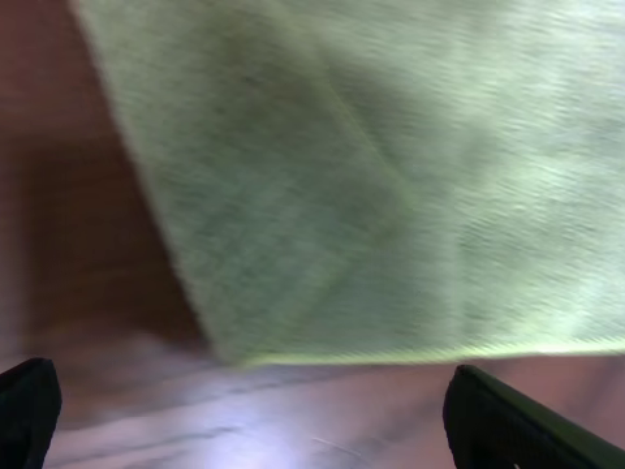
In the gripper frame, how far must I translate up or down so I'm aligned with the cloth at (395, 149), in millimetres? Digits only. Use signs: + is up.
40

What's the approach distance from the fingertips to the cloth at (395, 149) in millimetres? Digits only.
51

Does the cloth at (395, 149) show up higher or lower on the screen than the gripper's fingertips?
higher

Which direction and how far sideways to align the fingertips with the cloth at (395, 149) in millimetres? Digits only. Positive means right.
43

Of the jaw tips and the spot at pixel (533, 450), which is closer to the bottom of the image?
the spot at pixel (533, 450)

